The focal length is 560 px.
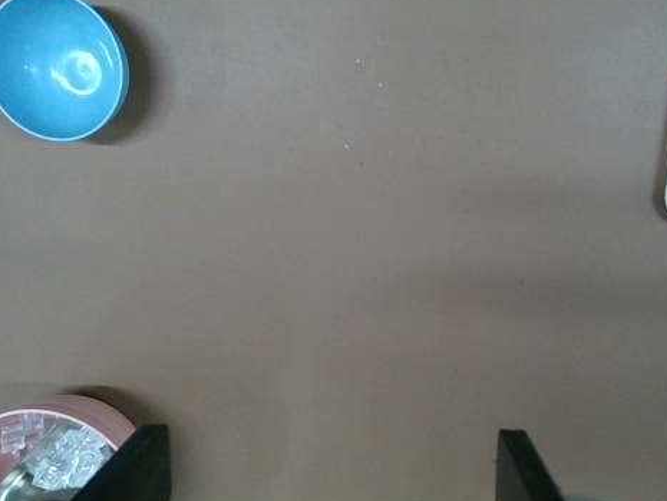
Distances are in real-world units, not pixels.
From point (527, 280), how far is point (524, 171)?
11.8 cm

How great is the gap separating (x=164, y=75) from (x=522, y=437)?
0.533 meters

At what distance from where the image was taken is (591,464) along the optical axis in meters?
0.636

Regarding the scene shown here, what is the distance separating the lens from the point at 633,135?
54.5 centimetres

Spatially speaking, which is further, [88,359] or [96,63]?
[88,359]

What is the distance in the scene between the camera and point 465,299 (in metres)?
0.601

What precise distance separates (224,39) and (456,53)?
0.231 m

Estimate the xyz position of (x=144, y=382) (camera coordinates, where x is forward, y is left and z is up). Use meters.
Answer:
(0.658, 0.218, -0.153)

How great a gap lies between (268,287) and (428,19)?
1.059ft

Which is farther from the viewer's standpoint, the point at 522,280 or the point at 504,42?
the point at 522,280

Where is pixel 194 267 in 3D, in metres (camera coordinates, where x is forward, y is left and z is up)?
(0.619, 0.151, -0.019)

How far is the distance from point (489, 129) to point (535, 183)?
0.074 metres

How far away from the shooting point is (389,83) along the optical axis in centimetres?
55.5

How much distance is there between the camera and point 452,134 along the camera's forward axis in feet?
1.839

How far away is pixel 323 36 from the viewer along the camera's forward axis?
1.802 ft

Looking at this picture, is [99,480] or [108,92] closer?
[99,480]

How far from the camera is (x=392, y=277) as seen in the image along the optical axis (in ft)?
1.977

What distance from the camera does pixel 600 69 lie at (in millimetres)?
533

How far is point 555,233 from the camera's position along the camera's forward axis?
575mm

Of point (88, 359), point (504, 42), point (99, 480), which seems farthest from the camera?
point (88, 359)

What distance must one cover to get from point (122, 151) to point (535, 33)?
17.20 inches

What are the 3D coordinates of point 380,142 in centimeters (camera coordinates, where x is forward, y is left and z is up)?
(56.9, -4.9, 11.0)

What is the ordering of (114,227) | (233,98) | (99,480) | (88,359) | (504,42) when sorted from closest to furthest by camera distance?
1. (99,480)
2. (504,42)
3. (233,98)
4. (114,227)
5. (88,359)
